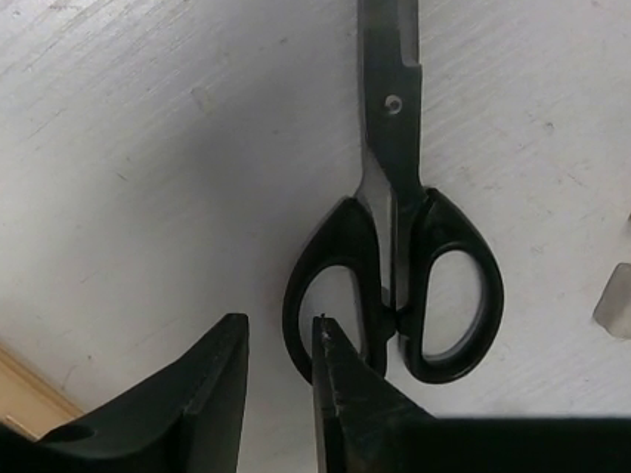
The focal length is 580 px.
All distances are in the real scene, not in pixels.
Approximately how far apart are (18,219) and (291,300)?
7.4cm

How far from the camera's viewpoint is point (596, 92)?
152mm

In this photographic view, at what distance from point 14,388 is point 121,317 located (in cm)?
4.2

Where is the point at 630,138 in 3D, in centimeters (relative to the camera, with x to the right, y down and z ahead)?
(8.5, -2.6, 15.9)

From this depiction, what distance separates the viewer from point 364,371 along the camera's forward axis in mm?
103

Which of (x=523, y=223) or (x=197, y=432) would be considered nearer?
(x=197, y=432)

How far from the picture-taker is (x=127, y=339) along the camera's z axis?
16.6 centimetres

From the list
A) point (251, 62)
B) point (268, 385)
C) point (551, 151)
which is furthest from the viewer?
point (268, 385)

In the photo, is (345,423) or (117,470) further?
(345,423)

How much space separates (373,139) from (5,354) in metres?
0.119

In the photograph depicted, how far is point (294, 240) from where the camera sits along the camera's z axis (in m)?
0.159

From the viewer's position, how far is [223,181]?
0.149m

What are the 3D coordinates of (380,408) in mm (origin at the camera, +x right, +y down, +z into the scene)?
(10, 26, 86)

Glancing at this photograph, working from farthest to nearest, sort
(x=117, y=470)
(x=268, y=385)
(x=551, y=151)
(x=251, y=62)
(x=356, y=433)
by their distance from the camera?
(x=268, y=385) → (x=551, y=151) → (x=251, y=62) → (x=356, y=433) → (x=117, y=470)

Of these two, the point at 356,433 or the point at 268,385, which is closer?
the point at 356,433

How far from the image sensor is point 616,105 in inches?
6.08

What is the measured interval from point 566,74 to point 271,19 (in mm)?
75

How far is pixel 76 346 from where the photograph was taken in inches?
6.47

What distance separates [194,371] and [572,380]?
0.479 ft

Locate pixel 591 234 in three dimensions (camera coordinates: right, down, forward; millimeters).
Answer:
(81, -1, 171)

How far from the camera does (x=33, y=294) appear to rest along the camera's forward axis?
15.5 centimetres

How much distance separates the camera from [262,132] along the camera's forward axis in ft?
0.475
